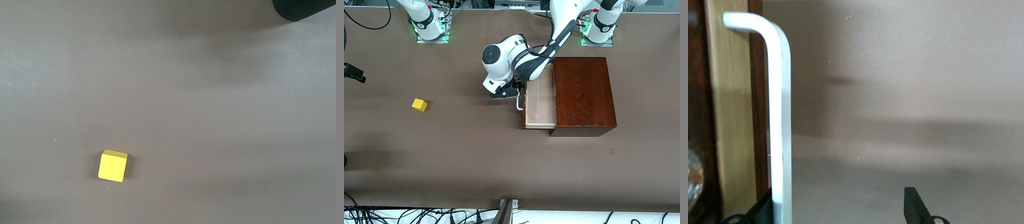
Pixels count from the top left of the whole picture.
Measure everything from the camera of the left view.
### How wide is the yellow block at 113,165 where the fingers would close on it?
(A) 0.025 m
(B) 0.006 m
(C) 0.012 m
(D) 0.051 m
D

